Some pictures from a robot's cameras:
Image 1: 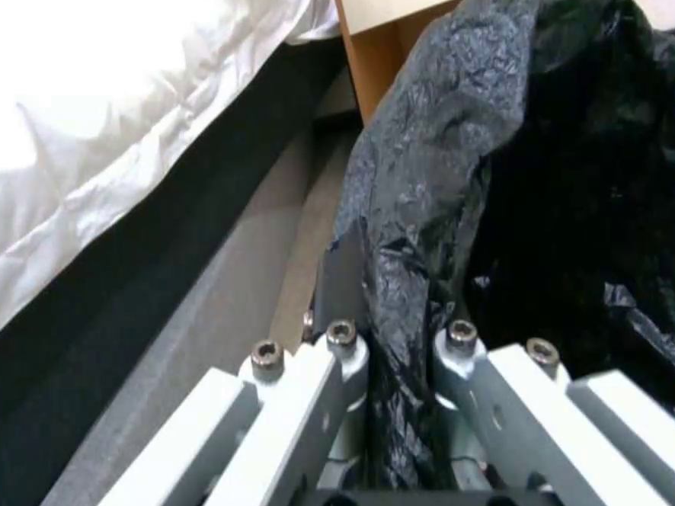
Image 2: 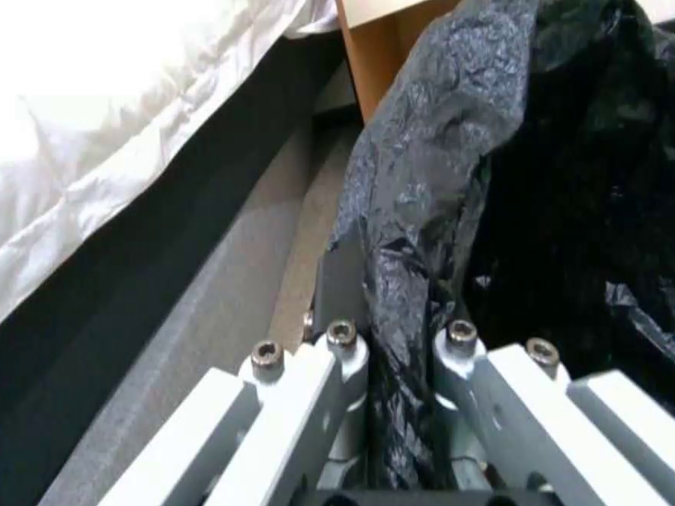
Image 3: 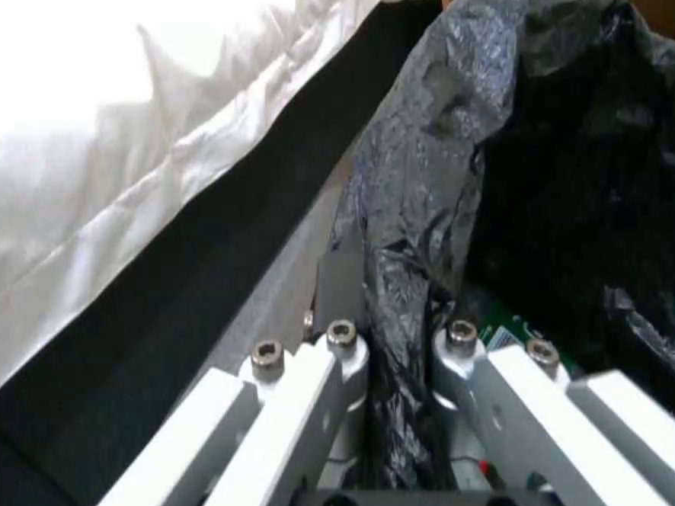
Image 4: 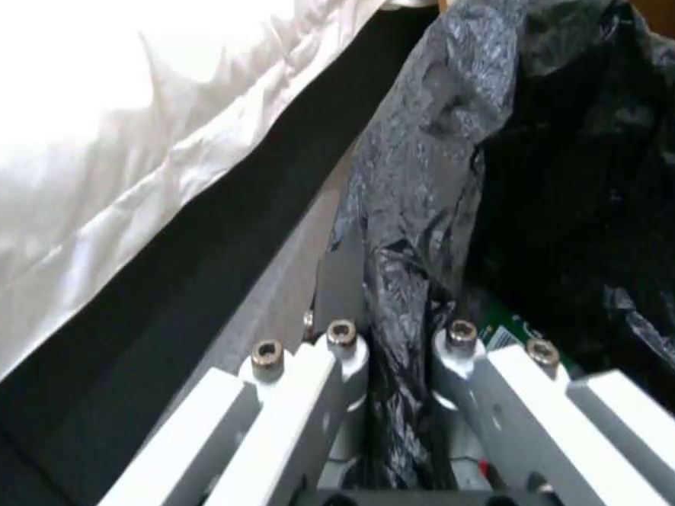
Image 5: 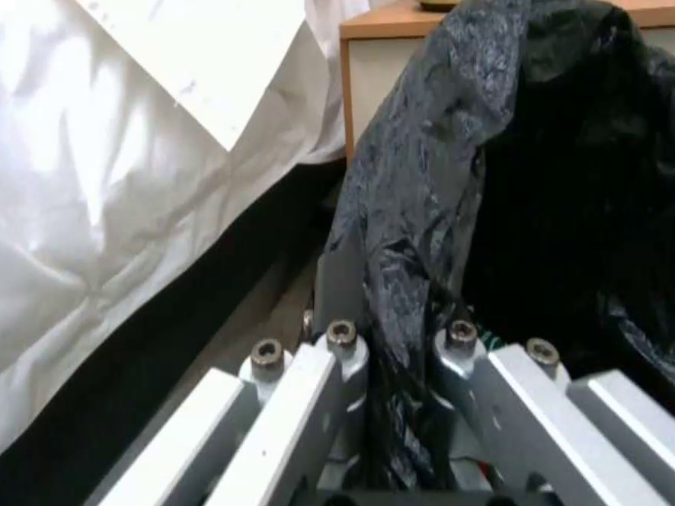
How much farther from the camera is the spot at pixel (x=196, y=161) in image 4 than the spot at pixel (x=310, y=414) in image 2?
22.4 cm.
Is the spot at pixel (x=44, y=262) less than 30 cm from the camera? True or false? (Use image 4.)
True.
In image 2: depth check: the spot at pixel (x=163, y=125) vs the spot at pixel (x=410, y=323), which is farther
The spot at pixel (x=163, y=125).
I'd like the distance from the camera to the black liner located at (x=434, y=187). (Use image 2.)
~11.3 cm.
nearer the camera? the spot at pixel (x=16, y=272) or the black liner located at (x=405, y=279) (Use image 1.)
The black liner located at (x=405, y=279).
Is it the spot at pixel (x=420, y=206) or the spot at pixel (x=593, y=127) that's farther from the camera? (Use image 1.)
The spot at pixel (x=593, y=127).
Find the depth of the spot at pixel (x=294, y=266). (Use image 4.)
~48.8 cm.
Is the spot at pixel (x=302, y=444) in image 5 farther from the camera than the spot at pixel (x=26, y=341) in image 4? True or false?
False.
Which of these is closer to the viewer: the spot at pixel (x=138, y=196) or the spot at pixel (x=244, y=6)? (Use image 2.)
The spot at pixel (x=138, y=196).
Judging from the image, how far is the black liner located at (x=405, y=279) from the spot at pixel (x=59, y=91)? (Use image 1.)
~33.0 cm.
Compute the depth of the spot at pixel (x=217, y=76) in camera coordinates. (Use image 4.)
~30.0 cm.
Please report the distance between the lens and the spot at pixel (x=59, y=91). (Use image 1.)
~30.0 cm.
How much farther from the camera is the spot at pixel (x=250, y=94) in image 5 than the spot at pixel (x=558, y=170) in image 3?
9.4 cm.
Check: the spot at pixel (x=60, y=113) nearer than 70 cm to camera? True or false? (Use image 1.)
True.
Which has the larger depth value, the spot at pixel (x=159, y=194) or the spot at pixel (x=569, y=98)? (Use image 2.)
The spot at pixel (x=159, y=194).
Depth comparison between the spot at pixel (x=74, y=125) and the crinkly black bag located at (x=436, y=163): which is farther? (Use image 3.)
The spot at pixel (x=74, y=125).
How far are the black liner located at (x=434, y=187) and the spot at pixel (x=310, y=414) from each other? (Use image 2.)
~6.4 cm.
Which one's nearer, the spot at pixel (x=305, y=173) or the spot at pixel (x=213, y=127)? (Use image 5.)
The spot at pixel (x=213, y=127).
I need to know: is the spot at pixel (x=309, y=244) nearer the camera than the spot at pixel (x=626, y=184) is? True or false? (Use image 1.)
False.
